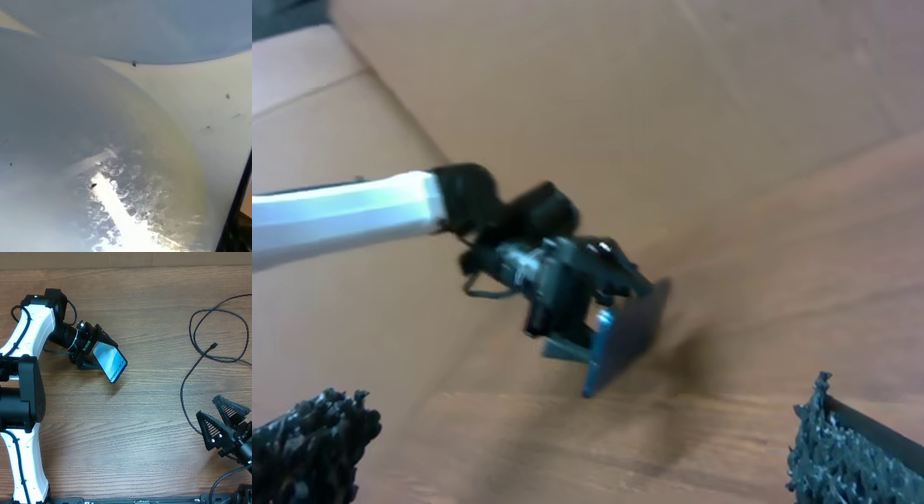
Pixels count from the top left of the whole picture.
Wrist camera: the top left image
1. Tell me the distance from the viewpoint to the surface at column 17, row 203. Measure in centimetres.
8.1
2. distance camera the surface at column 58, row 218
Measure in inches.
3.3
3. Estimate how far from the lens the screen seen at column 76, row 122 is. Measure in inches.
2.7
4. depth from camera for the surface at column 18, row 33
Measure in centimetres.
5.7
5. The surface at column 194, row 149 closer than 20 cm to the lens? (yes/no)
Yes
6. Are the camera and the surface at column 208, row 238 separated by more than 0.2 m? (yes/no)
No
